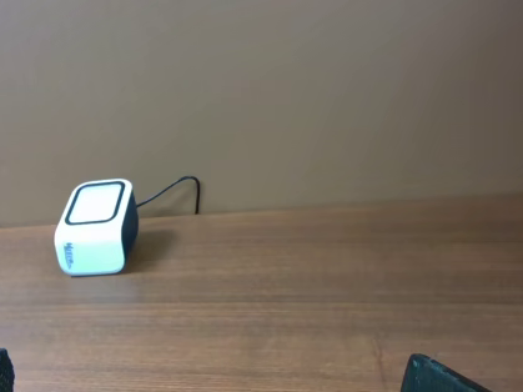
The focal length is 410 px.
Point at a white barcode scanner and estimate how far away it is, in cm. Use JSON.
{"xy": [99, 225], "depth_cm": 50.4}
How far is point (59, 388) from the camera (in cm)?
34.9
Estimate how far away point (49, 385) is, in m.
0.35
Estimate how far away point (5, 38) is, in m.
0.57
